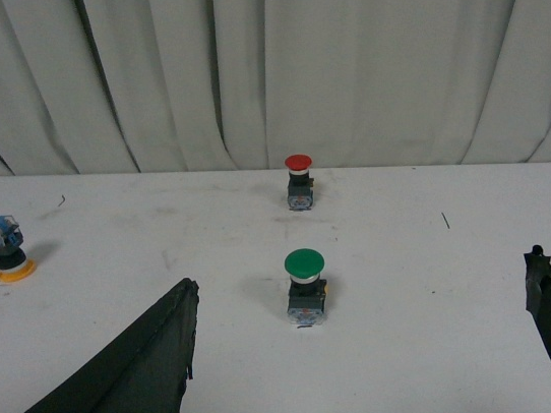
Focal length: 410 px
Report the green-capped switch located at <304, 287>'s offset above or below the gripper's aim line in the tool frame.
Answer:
Approximately 20.2 cm down.
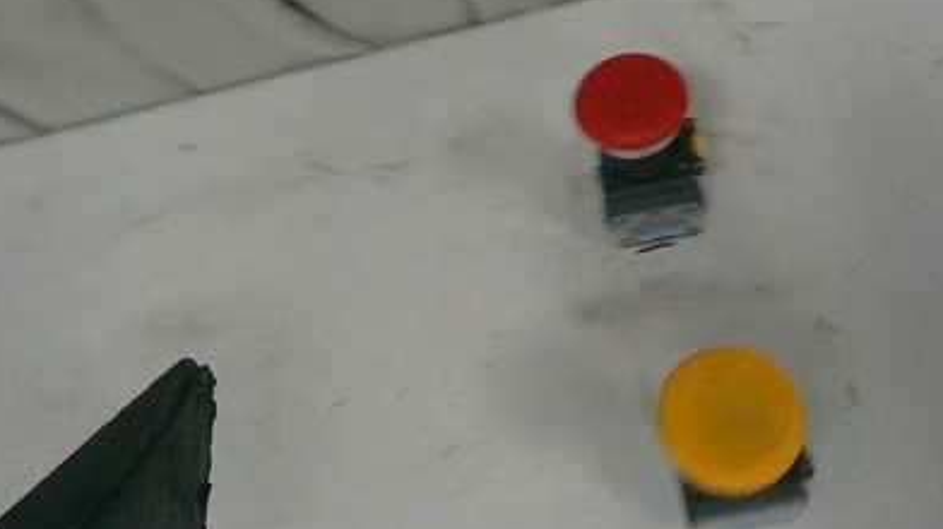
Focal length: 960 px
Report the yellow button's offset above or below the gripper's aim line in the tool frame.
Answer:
Approximately 11.4 cm down.
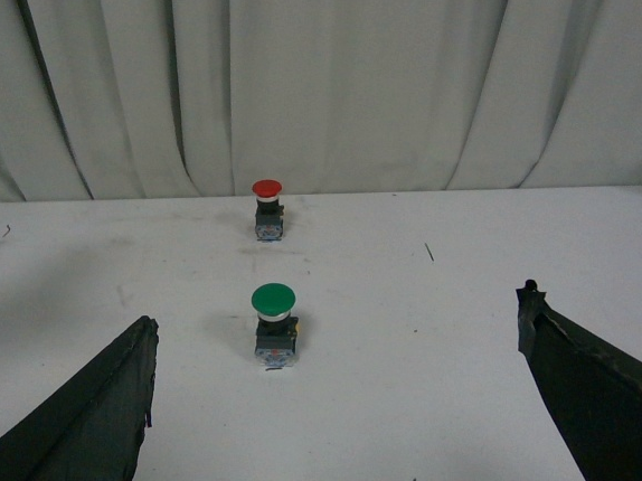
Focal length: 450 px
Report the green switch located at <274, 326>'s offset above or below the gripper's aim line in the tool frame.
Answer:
Approximately 20.3 cm down.
